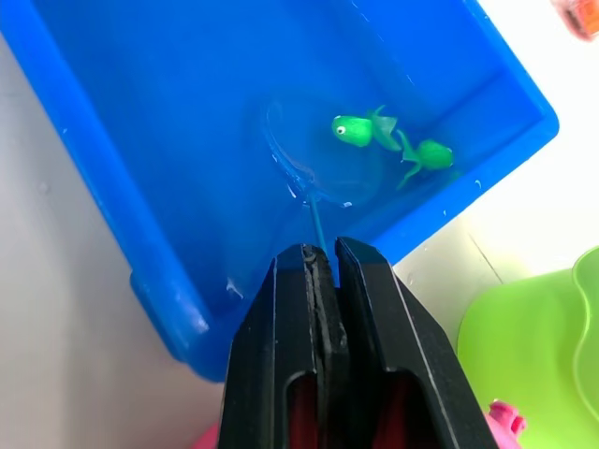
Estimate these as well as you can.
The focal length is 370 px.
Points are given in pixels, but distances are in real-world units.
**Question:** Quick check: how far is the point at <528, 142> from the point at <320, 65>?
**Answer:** 115 mm

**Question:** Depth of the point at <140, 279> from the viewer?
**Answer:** 89 mm

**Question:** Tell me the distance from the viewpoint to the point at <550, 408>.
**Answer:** 153 mm

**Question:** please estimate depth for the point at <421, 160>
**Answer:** 208 mm

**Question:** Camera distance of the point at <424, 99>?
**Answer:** 217 mm

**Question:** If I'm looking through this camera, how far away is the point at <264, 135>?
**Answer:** 179 mm

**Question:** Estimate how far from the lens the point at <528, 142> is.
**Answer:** 175 mm

